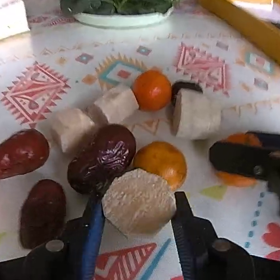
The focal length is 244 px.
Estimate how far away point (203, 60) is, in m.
0.272
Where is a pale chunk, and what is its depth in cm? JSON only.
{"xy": [139, 205], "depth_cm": 10.5}
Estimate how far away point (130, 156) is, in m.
0.150
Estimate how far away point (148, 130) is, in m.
0.192
